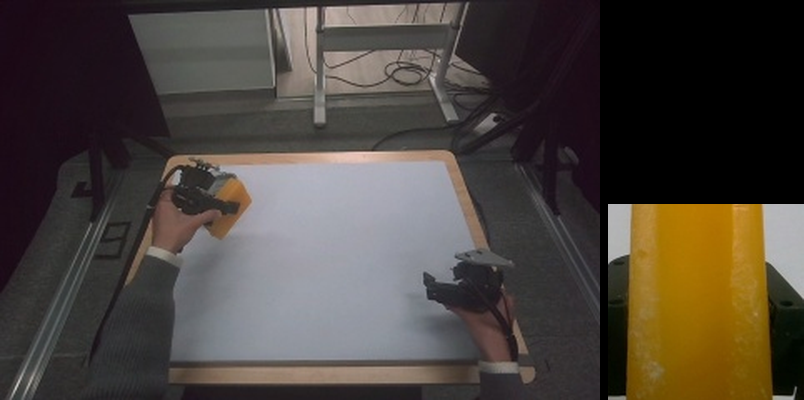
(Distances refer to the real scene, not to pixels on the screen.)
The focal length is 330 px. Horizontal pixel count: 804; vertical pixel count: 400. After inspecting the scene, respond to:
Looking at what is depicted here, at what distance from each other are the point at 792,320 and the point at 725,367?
2.3 cm

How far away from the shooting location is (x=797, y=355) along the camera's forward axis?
87mm

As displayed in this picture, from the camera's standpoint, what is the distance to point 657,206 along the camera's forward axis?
3.01 inches

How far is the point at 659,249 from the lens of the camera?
0.07 m

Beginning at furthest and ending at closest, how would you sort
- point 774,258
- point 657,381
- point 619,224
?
point 774,258
point 619,224
point 657,381

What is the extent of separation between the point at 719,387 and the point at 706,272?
2.6cm

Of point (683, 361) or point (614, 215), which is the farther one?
point (614, 215)

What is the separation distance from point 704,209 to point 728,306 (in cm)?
2.4

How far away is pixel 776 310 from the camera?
0.08 meters

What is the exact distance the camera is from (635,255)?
76 mm

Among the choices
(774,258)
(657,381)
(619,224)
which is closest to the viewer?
(657,381)

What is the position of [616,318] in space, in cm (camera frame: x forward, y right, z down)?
(8.1, -2.3, 0.4)

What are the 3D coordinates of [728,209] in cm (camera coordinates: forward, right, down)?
(7.8, 0.5, -2.2)

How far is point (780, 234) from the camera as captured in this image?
0.27 m

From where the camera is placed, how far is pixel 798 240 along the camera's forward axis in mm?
271

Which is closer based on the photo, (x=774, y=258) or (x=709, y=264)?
(x=709, y=264)

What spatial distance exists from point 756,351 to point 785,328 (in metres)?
0.01

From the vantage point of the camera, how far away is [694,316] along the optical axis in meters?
0.07

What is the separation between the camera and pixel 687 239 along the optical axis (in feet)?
0.25

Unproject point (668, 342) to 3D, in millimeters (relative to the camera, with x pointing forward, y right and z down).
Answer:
(72, -9, 9)
